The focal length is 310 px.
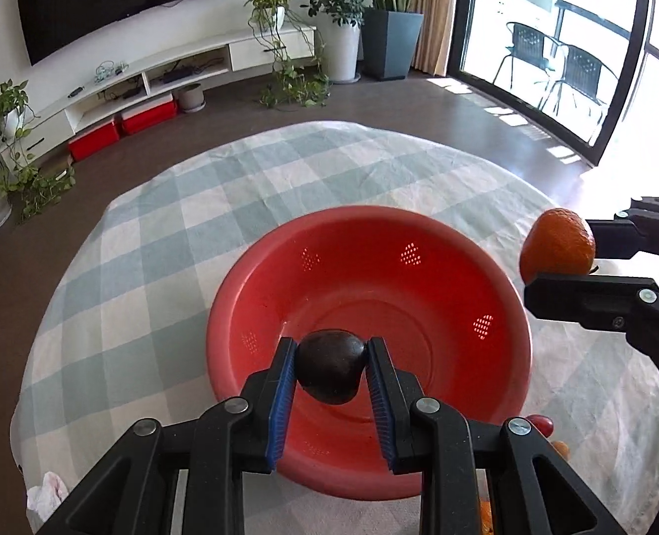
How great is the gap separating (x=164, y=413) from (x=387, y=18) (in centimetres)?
214.3

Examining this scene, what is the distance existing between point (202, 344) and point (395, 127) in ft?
4.805

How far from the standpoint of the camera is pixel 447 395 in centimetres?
18.9

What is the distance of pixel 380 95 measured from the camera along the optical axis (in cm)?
168.3

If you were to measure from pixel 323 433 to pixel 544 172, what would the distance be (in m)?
1.634

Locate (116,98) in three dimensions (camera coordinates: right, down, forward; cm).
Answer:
(-131.5, -104.5, 133.5)

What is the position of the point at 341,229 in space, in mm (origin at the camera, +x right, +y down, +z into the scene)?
(9, -29, 233)

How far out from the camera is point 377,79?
186.7cm

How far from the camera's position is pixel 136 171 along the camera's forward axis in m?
1.217

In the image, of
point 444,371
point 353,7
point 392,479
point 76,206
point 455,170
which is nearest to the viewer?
point 392,479

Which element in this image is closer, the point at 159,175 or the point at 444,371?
the point at 444,371

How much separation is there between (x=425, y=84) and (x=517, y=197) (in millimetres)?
2012

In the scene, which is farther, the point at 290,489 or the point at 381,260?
the point at 381,260

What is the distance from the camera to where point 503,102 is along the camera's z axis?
5.901ft

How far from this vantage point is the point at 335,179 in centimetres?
35.4

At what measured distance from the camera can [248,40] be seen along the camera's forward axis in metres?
1.303

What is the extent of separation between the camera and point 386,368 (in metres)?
0.099

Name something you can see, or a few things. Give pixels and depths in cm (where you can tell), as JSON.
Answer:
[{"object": "dark purple plum", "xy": [330, 373], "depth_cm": 10.5}, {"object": "white crumpled tissue", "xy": [45, 495]}, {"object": "empty red bowl", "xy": [440, 269], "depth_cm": 22.5}]
